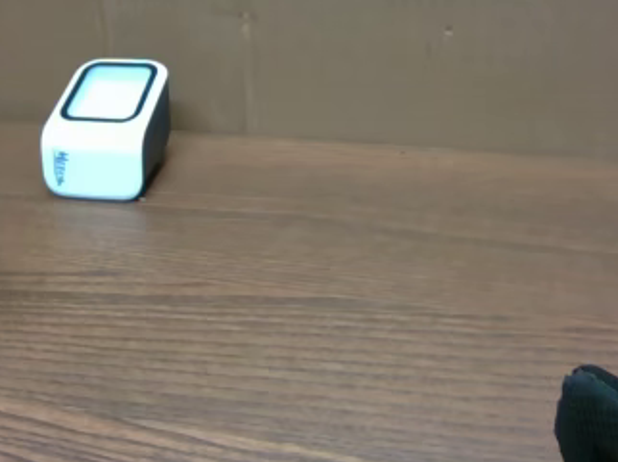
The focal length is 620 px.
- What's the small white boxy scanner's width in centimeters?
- 11.1cm.
